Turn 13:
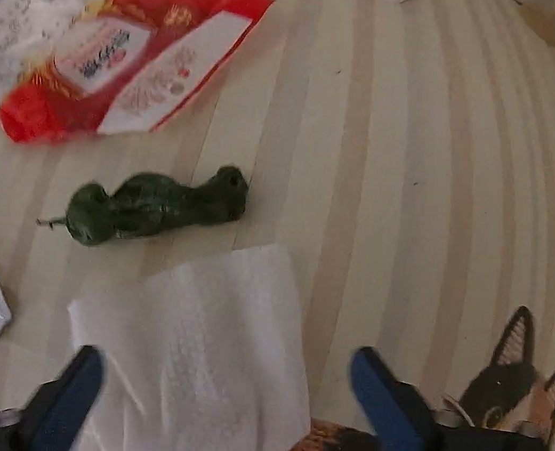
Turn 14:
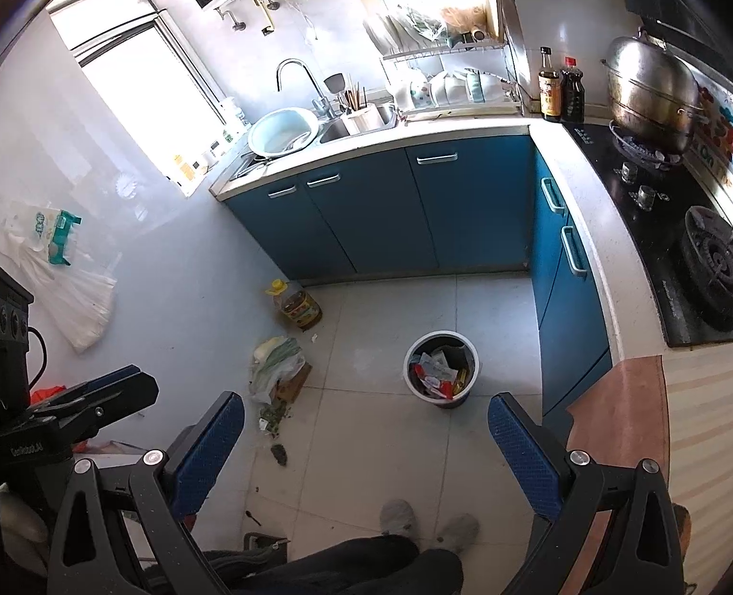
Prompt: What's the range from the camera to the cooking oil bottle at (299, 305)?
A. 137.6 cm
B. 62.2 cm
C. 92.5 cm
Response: A. 137.6 cm

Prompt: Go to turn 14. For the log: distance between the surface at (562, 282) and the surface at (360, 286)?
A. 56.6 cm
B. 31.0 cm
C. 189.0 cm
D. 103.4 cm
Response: D. 103.4 cm

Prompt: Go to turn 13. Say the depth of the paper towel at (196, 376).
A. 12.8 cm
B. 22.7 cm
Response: A. 12.8 cm

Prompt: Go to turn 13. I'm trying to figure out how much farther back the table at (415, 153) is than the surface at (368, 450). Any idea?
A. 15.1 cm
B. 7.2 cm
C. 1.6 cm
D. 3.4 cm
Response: D. 3.4 cm

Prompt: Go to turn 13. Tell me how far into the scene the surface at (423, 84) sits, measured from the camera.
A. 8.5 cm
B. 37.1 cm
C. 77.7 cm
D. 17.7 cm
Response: D. 17.7 cm

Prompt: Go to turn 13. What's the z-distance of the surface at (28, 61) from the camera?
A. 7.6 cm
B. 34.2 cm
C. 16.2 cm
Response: C. 16.2 cm

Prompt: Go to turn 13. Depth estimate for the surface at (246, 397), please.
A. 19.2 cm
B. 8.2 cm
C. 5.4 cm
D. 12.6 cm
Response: D. 12.6 cm

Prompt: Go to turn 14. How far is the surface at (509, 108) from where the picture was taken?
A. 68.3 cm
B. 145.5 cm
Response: A. 68.3 cm

